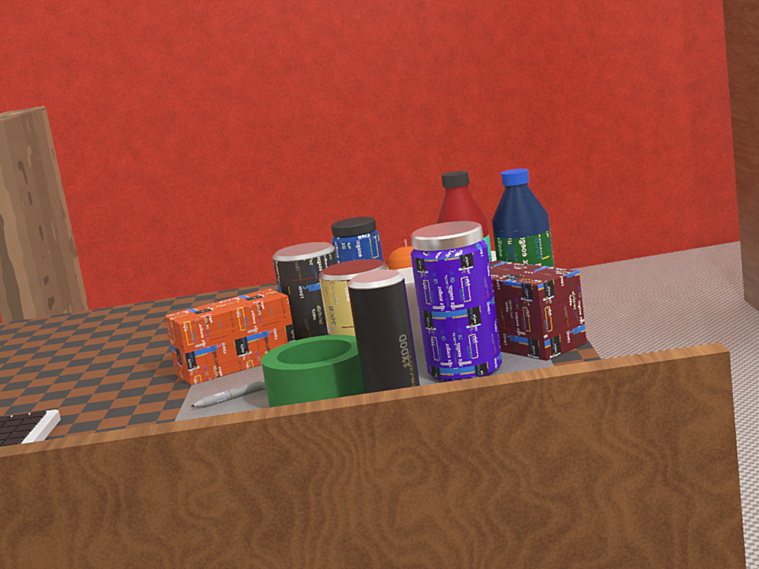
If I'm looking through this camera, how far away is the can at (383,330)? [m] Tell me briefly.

1.06 m from the camera.

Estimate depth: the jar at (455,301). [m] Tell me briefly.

It's about 1.13 m away.

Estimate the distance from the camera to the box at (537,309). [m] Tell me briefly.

About 1.17 m.

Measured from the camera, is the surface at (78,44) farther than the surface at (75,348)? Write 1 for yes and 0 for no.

1

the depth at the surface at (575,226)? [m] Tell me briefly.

It's about 4.86 m away.

